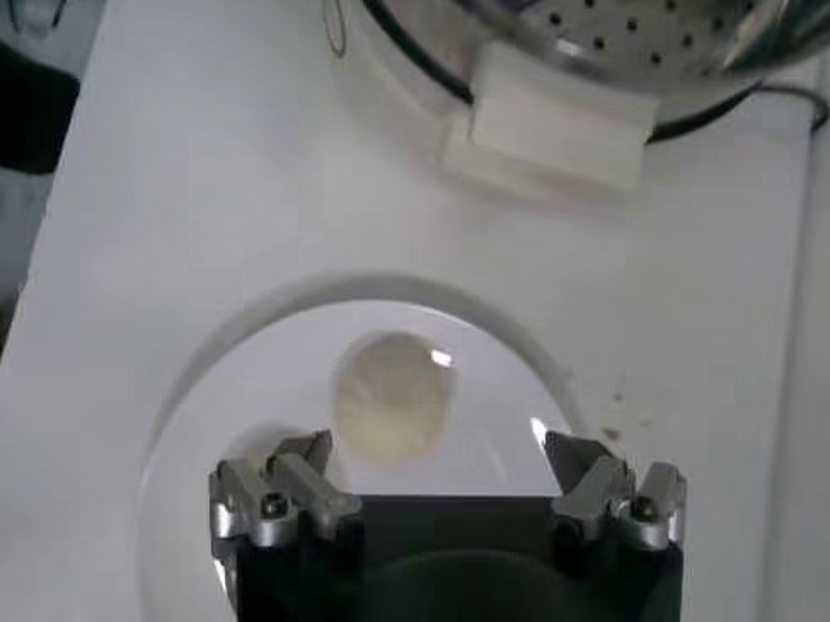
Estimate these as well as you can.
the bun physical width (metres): 0.08
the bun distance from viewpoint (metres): 0.39
